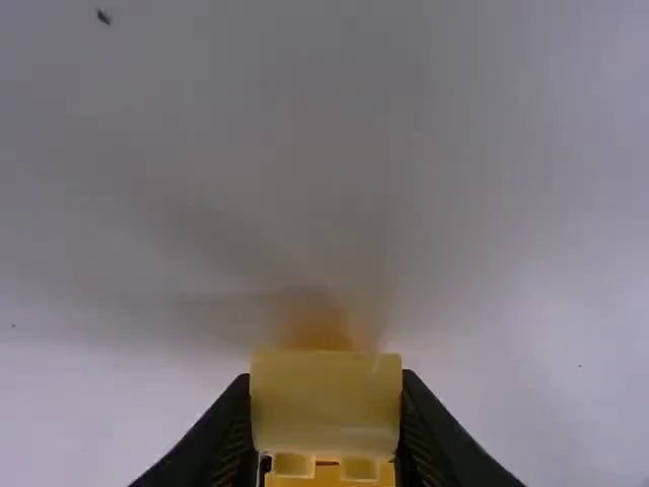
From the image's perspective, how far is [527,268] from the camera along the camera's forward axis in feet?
0.309

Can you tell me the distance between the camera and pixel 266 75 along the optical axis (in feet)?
0.189

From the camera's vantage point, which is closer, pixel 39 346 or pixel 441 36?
pixel 441 36

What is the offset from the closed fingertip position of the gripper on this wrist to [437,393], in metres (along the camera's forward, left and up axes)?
(0.044, -0.039, -0.016)

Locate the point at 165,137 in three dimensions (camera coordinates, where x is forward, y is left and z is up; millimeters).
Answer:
(63, 26, 18)

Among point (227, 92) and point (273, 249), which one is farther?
point (273, 249)

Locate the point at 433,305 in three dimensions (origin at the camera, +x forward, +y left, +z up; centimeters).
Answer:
(10.2, -2.8, -1.5)

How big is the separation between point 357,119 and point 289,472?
7.1 centimetres

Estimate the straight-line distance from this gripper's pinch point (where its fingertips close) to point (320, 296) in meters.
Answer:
0.023

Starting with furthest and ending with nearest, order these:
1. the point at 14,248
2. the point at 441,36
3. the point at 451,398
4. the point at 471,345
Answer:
1. the point at 451,398
2. the point at 471,345
3. the point at 14,248
4. the point at 441,36

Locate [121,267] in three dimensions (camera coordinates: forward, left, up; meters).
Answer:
(0.083, 0.043, -0.004)

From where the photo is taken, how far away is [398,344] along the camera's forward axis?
11.3cm

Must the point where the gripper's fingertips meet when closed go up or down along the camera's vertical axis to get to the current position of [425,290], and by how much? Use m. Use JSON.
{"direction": "up", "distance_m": 0.024}

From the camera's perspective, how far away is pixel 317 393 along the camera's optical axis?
77 mm

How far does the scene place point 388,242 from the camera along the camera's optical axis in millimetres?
84

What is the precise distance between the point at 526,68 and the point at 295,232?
0.048 meters

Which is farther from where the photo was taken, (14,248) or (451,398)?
(451,398)

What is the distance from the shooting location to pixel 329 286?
3.65 inches

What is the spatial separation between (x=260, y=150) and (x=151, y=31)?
0.073 feet

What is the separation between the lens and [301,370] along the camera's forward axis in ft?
0.260

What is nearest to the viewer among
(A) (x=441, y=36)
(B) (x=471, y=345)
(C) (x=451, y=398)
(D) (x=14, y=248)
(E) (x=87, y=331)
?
(A) (x=441, y=36)

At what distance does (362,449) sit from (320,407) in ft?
0.041

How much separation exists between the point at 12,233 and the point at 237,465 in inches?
2.41

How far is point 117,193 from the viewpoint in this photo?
7.0 cm

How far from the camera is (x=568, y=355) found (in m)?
0.128

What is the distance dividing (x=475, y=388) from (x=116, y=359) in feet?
0.379

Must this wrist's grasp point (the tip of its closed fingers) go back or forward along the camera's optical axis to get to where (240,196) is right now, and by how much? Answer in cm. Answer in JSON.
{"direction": "back", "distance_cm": 2.2}
